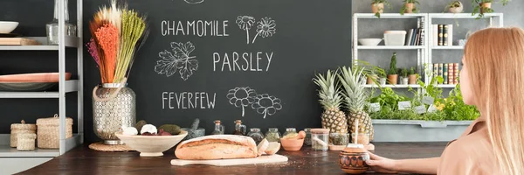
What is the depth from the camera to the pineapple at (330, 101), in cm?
395.1
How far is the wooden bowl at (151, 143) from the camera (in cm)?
343.2
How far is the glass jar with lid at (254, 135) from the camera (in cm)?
386.0
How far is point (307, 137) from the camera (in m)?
3.951
